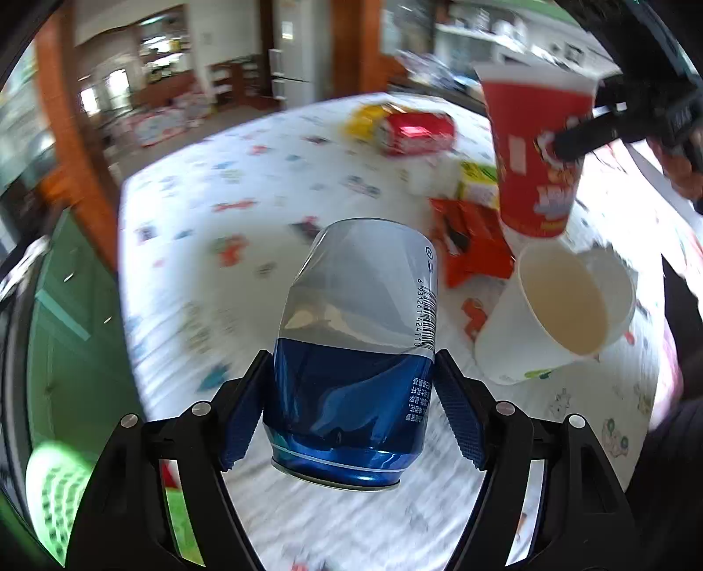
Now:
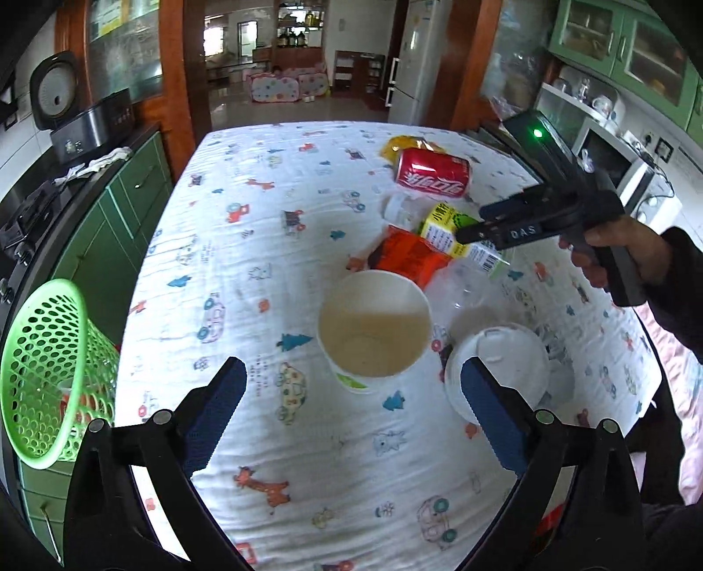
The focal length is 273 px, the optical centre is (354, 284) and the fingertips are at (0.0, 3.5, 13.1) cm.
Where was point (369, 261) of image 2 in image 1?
[453, 243]
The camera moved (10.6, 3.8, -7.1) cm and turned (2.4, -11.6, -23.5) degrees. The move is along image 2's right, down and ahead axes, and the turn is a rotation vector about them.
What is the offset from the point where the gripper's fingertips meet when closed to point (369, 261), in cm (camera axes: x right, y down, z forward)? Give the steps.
Match in image 1: (453, 243)
Lens distortion: small
Without the rotation = (453, 243) rotated by (-2.4, 11.6, 23.5) degrees = (527, 310)
Shift in x = 527 - 369 = 158 px
Pixels from centre = 527 - 354 = 173 px
Depth = (focal length * move right - pixels from centre * move ahead) / shift = (273 * 10.6 - 173 * (-7.1)) / 158 = (2893.8 - (-1228.3)) / 158 = 4122.1 / 158 = 26.1 cm
Right of the camera = (x - centre x) * depth / focal length = (369 - 354) * 26.1 / 273 = 1.4 cm
Down from the camera = (y - centre y) * depth / focal length = (261 - 284) * 26.1 / 273 = -2.2 cm
From the fingertips = (right, down, depth) - fingertips = (1.4, -2.2, 26.1) - (0.0, 3.5, 13.1) = (1.4, -5.7, 13.0) cm
Would closing now pinch that exact spot? no
